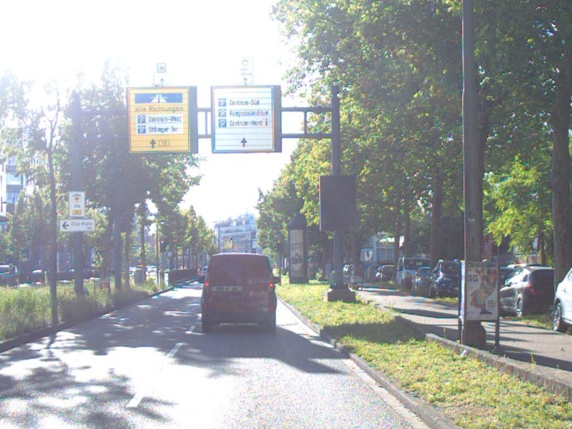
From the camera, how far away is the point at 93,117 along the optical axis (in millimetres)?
35565

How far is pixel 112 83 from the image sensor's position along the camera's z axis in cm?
3984

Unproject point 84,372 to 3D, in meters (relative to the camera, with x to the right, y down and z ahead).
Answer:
(-2.94, 2.19, 14.22)

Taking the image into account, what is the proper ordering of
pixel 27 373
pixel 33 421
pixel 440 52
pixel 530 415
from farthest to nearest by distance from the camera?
1. pixel 440 52
2. pixel 27 373
3. pixel 33 421
4. pixel 530 415

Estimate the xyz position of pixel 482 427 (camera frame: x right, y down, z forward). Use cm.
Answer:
(171, 177, 853)

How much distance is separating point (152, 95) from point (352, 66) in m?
9.32

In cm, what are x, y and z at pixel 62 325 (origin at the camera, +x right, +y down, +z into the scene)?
(-540, 254, 2359)

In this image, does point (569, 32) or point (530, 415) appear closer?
point (530, 415)

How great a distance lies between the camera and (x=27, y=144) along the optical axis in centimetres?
3164

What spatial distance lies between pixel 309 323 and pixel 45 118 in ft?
37.6

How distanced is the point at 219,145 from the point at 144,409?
82.7 ft

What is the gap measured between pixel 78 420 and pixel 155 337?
12.0 m

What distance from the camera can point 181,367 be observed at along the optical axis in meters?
15.0

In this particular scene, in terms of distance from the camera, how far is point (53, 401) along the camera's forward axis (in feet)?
36.2

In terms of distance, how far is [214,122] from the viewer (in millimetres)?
35381

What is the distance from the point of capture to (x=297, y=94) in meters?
46.5

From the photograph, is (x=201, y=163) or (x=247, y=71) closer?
(x=247, y=71)

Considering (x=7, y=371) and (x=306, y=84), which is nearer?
(x=7, y=371)

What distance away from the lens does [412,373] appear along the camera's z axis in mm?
12762

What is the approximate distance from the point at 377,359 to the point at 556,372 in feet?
11.3

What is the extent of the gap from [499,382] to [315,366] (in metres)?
4.25

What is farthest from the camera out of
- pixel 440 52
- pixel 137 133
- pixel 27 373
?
pixel 137 133

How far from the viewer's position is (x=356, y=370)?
47.9 feet
